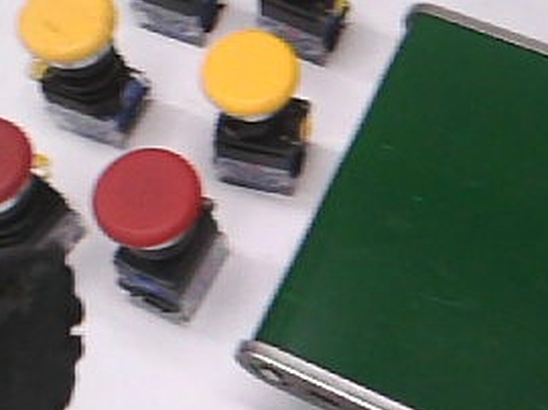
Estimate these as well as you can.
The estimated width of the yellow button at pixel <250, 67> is four centimetres.
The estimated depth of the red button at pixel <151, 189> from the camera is thirty-five centimetres.
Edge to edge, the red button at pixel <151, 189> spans four centimetres.
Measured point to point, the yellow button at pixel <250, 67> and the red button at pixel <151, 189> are six centimetres apart.
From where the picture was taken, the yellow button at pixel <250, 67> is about thirty-eight centimetres away.
